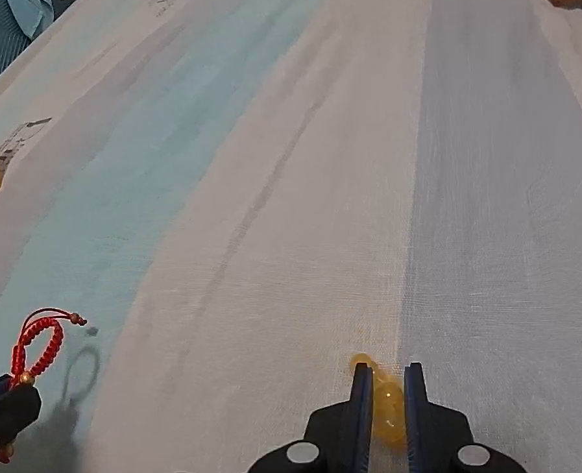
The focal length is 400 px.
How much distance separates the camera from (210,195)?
10.46 inches

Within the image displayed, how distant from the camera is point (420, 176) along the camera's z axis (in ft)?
0.785

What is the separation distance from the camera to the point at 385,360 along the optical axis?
0.166m

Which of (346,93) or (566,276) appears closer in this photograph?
(566,276)

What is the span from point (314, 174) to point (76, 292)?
0.175 metres

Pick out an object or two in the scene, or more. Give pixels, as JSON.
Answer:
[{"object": "yellow bead bracelet", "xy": [390, 414]}]

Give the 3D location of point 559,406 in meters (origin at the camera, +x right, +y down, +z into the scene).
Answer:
(0.112, 0.073, 0.131)

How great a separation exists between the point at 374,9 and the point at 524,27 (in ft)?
0.636

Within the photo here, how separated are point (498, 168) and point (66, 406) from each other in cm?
30.0

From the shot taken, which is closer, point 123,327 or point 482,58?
point 123,327

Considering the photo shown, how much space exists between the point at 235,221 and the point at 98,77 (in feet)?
1.441

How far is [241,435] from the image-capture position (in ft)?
0.520

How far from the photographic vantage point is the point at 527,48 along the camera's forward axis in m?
0.354

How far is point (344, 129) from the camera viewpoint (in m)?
0.288

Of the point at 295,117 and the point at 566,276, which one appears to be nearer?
the point at 566,276

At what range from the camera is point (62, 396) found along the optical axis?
18.8cm

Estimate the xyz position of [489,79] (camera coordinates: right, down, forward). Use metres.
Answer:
(0.171, -0.150, 0.313)

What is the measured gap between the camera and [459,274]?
0.612 ft
